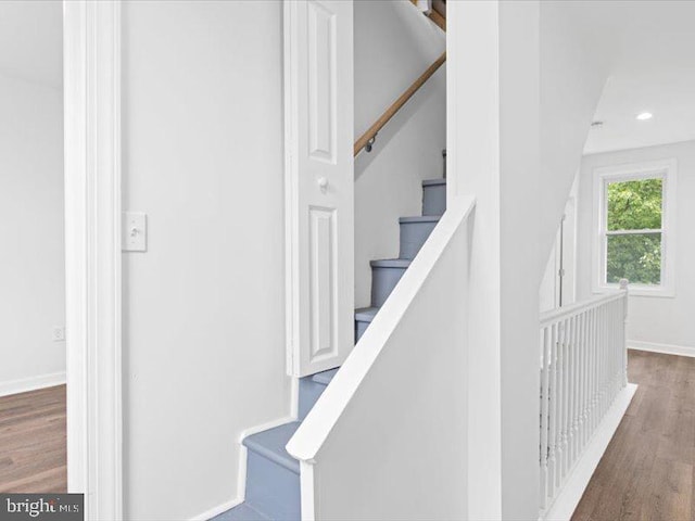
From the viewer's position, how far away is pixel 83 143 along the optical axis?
1382 millimetres

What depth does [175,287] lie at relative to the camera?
5.28 feet

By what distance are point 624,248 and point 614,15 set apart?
3944 millimetres

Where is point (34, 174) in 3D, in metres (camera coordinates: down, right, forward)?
(-0.70, -2.55, 3.67)

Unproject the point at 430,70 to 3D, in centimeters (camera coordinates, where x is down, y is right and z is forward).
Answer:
(-116, 51, 276)

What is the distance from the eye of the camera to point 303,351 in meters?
1.88

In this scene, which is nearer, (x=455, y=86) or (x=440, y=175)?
(x=455, y=86)

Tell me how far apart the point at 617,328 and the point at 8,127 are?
4.96 meters

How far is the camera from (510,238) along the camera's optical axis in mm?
1393

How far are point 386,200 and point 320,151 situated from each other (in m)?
0.71

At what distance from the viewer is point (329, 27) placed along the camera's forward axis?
78.6 inches

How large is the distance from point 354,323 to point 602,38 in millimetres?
2198

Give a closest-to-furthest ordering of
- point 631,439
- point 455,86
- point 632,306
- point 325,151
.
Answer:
point 455,86 → point 325,151 → point 631,439 → point 632,306

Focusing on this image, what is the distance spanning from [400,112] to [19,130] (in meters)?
3.08

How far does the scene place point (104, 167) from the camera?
141 cm

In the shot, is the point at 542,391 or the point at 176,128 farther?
the point at 542,391

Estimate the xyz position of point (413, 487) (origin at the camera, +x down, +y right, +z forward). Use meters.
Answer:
(0.58, 0.17, 1.14)

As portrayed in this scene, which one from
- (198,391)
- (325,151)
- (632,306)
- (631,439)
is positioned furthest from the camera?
(632,306)

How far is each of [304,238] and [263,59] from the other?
767mm

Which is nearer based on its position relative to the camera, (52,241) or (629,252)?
(52,241)

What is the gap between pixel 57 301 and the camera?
378cm

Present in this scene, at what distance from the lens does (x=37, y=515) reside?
171cm

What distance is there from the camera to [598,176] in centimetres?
571
